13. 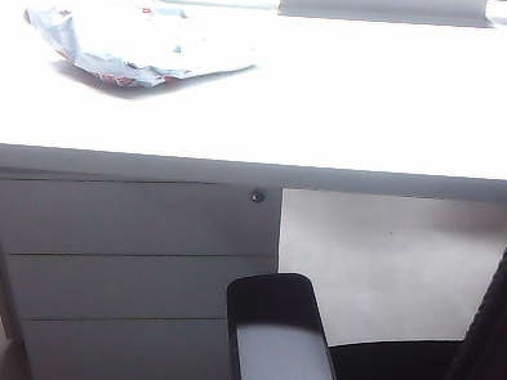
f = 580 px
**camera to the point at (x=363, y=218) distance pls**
188.3 centimetres.

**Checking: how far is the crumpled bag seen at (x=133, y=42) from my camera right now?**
72.0 centimetres.

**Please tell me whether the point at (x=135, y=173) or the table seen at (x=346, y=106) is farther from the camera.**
The table seen at (x=346, y=106).

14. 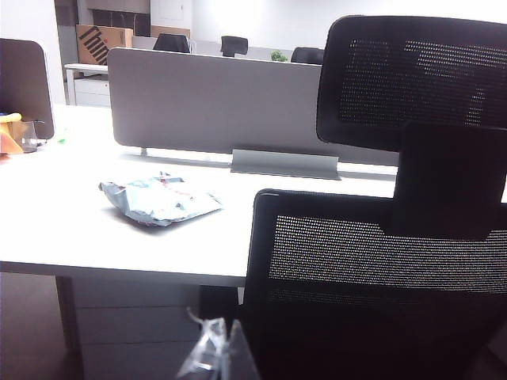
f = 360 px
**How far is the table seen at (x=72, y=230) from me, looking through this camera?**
77.3 centimetres.

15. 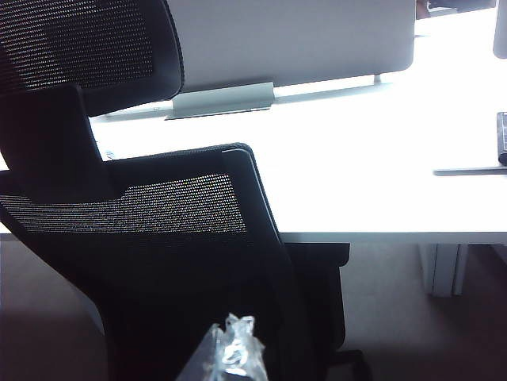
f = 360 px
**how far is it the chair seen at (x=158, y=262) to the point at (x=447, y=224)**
45.9 centimetres.

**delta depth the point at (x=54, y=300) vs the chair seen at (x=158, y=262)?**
114.5 centimetres.

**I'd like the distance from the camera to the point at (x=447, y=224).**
56.4 centimetres.

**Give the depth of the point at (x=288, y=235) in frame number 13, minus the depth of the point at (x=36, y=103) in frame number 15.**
139.8 centimetres.

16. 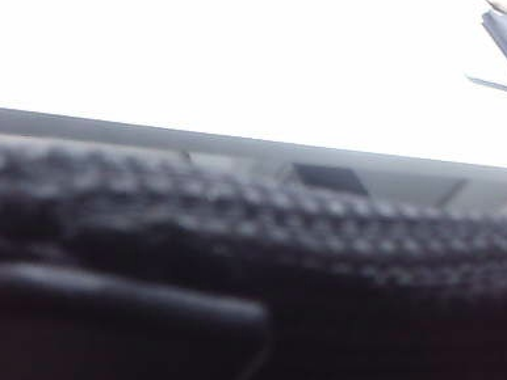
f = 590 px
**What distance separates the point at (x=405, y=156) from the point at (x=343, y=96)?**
8.7 centimetres.

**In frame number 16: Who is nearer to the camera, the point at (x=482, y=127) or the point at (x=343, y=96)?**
The point at (x=343, y=96).

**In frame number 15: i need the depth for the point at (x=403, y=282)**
138.4 centimetres.

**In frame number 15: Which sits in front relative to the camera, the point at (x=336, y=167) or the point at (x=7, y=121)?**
The point at (x=7, y=121).

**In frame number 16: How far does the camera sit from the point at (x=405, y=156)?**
56.8 centimetres.

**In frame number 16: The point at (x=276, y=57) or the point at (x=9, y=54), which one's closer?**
The point at (x=9, y=54).

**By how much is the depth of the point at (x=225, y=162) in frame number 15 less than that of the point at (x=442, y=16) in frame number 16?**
50.2 centimetres.

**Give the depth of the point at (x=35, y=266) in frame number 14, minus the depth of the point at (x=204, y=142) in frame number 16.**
20.1 centimetres.

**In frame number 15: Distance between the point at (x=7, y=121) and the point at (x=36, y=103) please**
5.0 centimetres.

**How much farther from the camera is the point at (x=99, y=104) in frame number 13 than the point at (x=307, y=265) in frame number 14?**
14.1 centimetres.

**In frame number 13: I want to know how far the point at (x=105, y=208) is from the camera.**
86.6 centimetres.

